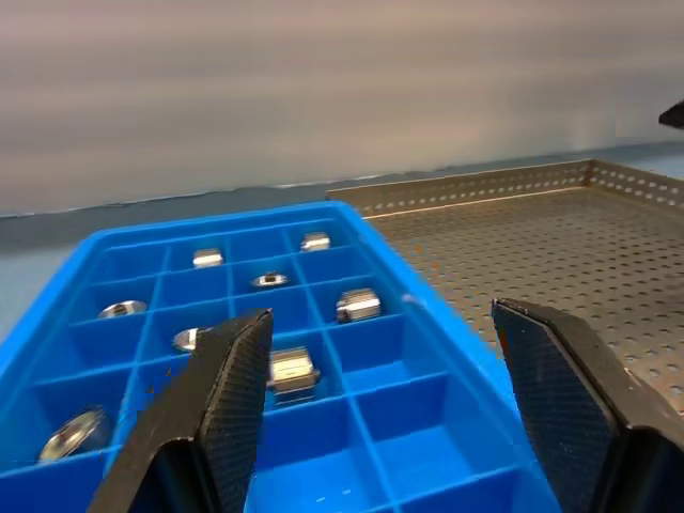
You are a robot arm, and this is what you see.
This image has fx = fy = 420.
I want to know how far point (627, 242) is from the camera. Around 0.414 meters.
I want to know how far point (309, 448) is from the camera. Around 0.195 meters.
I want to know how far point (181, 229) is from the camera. Around 0.357 meters.
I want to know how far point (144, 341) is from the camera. Around 0.236 meters.
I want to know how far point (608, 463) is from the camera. Around 0.063 meters.
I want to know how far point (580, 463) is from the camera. Around 0.069 meters.
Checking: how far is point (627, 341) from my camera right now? I'd estimate 0.276 meters.
